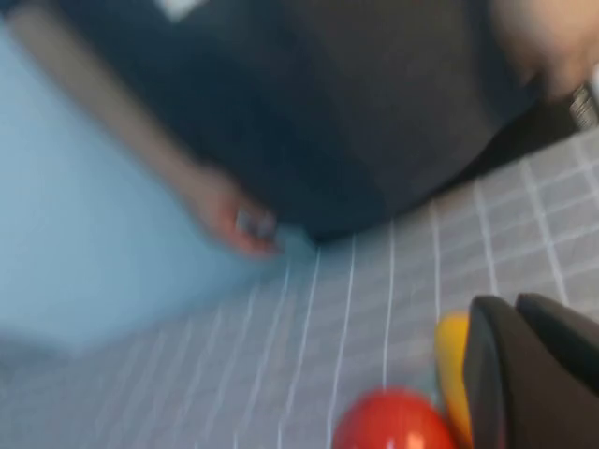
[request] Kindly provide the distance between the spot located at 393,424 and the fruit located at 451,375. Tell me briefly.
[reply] 1.9 in or so.
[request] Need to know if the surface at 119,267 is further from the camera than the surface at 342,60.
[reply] yes
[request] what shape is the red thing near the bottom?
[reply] Round, like a ball.
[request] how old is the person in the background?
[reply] I can't tell their age from this photo.
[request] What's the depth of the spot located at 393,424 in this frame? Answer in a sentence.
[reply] It's 13.7 in away.
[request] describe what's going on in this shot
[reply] It's a blurry, tilted view of a light surface with a grid of lines, with a shiny red item and a yellow one near dark gripper fingers at the lower right. A person in dark clothing is in the background, with an arm and hand visible on the left. There's a pale blue area behind them on the left side.
